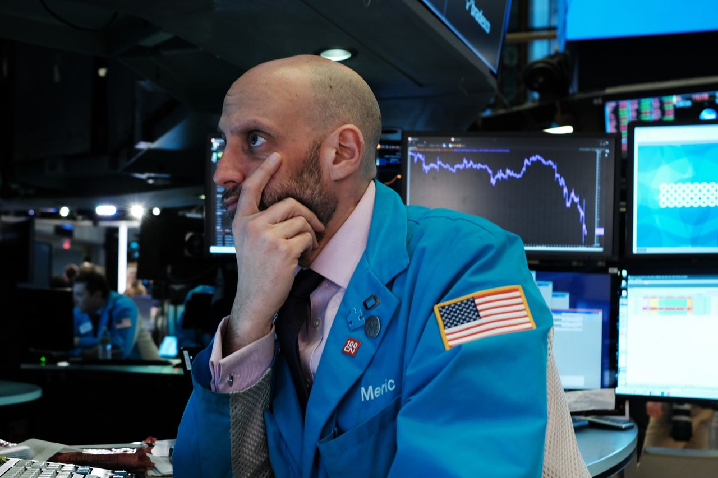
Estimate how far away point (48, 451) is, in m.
1.476
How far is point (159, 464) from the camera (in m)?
1.442
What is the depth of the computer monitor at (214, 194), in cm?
214.6
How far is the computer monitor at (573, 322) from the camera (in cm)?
197.5
